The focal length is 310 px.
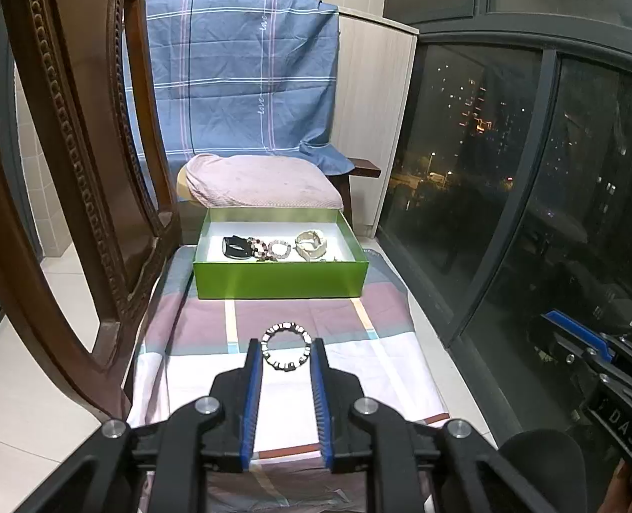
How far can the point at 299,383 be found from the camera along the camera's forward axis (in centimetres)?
36.0

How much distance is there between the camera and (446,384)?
89.0cm

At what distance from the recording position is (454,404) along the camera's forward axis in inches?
32.32

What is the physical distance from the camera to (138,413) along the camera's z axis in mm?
250

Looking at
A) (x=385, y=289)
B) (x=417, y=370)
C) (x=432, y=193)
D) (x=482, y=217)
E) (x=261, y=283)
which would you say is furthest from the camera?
(x=432, y=193)

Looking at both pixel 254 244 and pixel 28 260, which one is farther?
pixel 254 244

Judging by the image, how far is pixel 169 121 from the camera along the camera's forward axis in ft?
3.255

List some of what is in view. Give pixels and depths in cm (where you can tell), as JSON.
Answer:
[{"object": "pink cushion", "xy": [264, 185], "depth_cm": 70.1}, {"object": "black-and-white beaded bracelet", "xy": [287, 346]}, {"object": "cloth-covered bench", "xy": [284, 402], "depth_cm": 33.3}, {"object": "green box", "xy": [279, 280], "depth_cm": 46.7}]

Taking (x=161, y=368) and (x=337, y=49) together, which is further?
(x=337, y=49)

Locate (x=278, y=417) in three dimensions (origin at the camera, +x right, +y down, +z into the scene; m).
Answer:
(-0.040, 0.183, 0.314)

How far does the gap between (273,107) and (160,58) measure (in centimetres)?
50.6

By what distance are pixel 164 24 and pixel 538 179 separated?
1.361 m

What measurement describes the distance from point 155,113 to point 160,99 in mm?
735

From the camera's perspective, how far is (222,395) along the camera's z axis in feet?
0.260

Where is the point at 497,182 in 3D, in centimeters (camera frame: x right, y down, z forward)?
(58.5, -24.0, 84.0)

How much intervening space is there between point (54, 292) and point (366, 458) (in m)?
1.344

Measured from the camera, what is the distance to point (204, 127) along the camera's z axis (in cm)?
106.0

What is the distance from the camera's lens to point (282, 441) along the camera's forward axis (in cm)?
29.0
